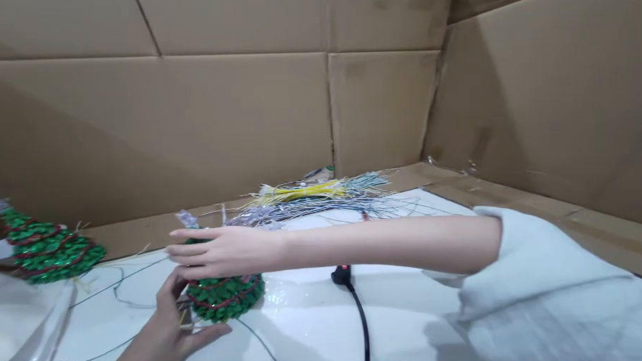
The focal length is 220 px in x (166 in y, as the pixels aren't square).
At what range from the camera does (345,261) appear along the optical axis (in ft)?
0.659

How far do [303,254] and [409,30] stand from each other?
2.335 feet

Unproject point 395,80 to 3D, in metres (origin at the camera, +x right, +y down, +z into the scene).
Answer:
(0.199, -0.359, 0.625)

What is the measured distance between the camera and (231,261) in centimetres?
20.6

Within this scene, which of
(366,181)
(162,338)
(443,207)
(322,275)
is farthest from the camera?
(366,181)

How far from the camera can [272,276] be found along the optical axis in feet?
1.135

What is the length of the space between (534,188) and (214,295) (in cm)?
72.0

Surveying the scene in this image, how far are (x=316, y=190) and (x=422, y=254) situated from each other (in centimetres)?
41.4

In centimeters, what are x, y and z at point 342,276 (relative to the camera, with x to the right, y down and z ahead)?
(3.0, 18.5, 32.1)

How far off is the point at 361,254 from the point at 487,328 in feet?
0.336

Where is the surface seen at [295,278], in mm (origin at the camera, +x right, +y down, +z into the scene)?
(-40, 200, 337)

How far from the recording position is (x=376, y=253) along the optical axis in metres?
0.197

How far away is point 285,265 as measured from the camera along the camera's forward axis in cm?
20.5

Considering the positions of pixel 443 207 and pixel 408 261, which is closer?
pixel 408 261

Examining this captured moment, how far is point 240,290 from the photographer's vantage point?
279 mm

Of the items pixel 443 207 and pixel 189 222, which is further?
pixel 443 207

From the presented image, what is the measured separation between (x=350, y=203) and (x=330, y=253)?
35.2 cm

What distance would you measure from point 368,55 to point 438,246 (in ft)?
1.962

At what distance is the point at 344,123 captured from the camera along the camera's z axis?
638 mm

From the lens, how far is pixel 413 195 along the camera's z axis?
23.27 inches

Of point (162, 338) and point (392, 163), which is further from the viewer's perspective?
point (392, 163)

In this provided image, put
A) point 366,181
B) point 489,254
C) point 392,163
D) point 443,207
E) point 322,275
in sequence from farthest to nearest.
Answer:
point 392,163
point 366,181
point 443,207
point 322,275
point 489,254

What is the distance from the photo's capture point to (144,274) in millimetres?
358
